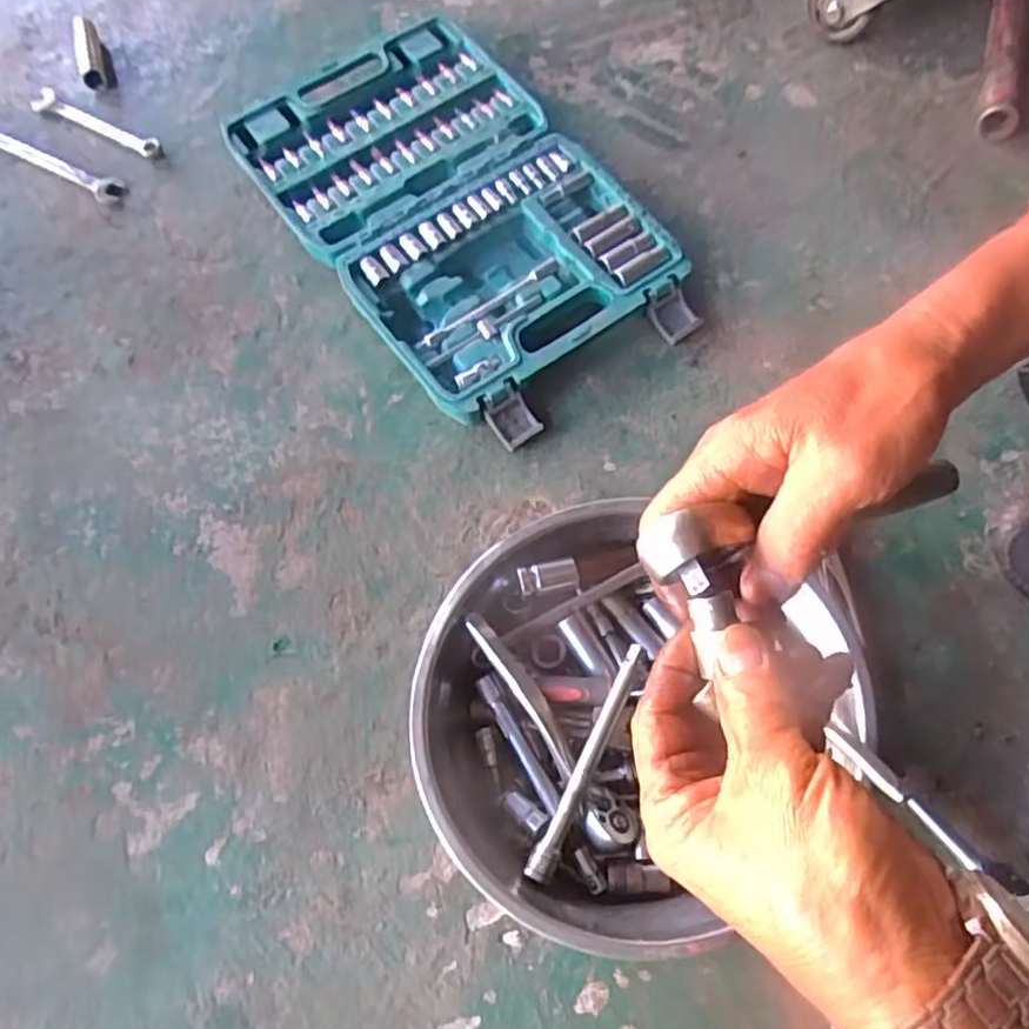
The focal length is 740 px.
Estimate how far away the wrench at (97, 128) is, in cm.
67.8
